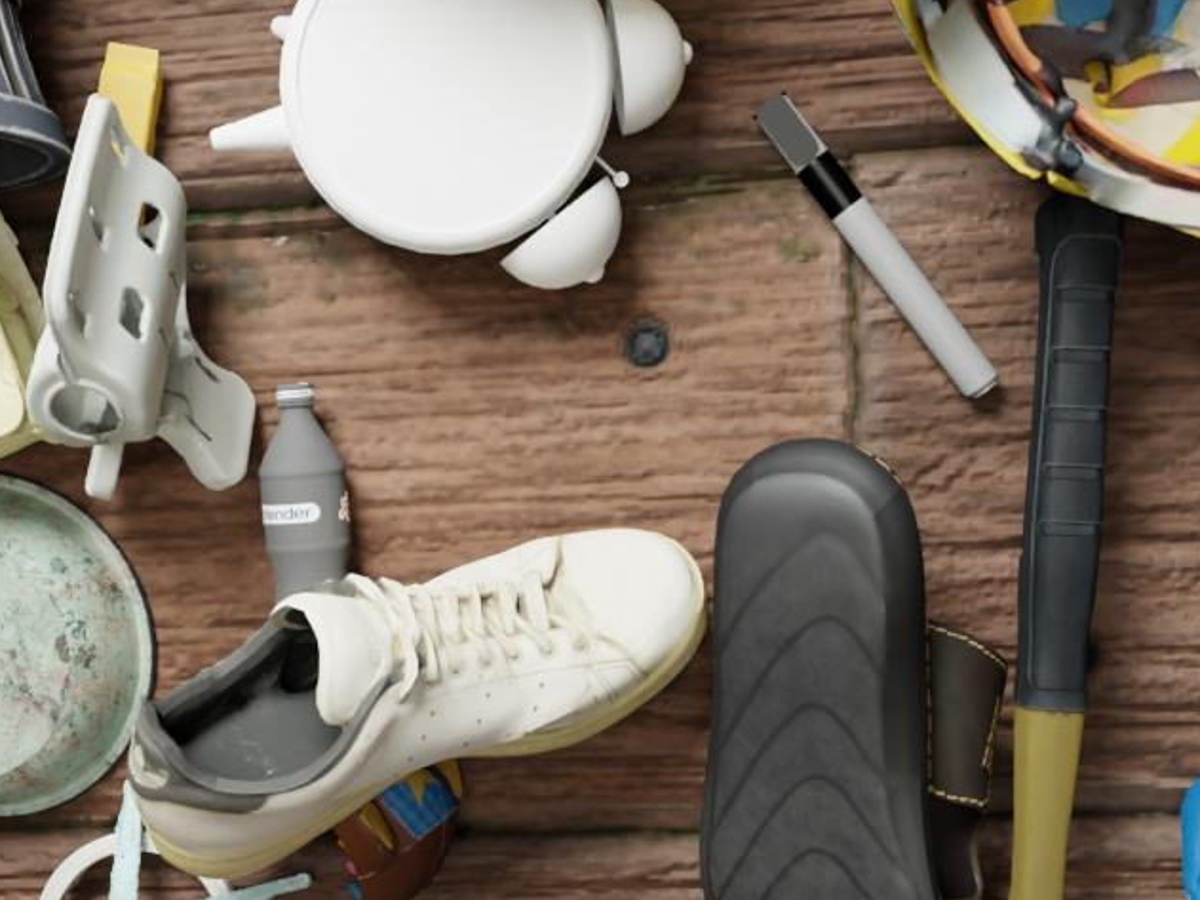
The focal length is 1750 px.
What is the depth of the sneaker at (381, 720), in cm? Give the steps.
Edge pixels: (124, 790), (695, 560)
Actual span across the line of sight ≈ 23.6 cm
Span in pixels = √((695 - 124)² + (790 - 560)²) = 616 px
Distance = focal length × actual span / span in pixels = 1750 × 23.6 / 616 = 67.0 cm
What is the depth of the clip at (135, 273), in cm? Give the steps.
Edge pixels: (89, 98), (222, 489)
Actual span across the line of sight ≈ 16.1 cm
Span in pixels = √((222 - 89)² + (489 - 98)²) = 413 px
Distance = focal length × actual span / span in pixels = 1750 × 16.1 / 413 = 68.2 cm
